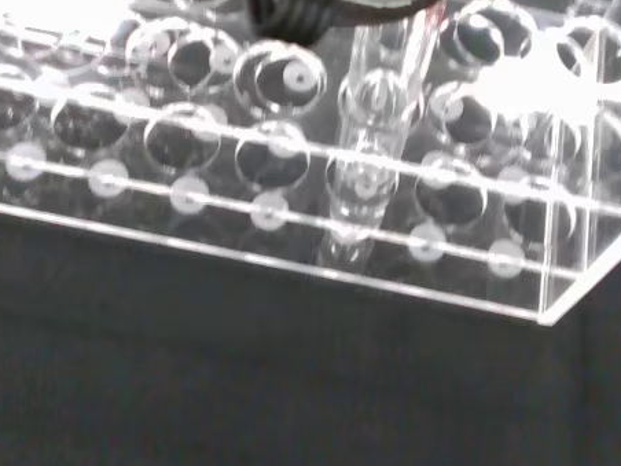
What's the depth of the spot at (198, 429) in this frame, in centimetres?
22.5 centimetres.
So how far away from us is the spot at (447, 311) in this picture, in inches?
9.7 inches.
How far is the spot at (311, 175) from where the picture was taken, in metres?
0.232 metres.
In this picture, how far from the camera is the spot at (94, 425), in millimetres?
223 millimetres.
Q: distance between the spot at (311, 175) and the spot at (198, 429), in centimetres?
7.5 centimetres.
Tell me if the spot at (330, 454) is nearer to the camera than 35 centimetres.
Yes.
